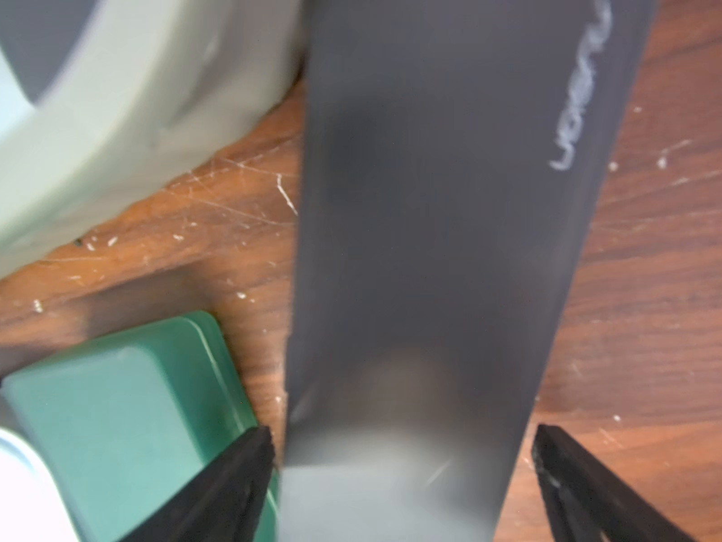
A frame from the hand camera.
Q: Need the closer of the surface at x=122, y=486 and the surface at x=587, y=340 to the camera.
a. the surface at x=587, y=340
b. the surface at x=122, y=486
A: a
Q: Camera distance of the surface at x=697, y=459?
a. 5.1 centimeters
b. 9.3 centimeters
A: b
Q: Which sits closer to the camera, the surface at x=142, y=377 or the surface at x=47, y=501, in this frame?
a. the surface at x=142, y=377
b. the surface at x=47, y=501
A: a
Q: distance from camera to the surface at x=610, y=348?
a. 6.3 centimeters
b. 4.4 centimeters
c. 9.2 centimeters
A: c
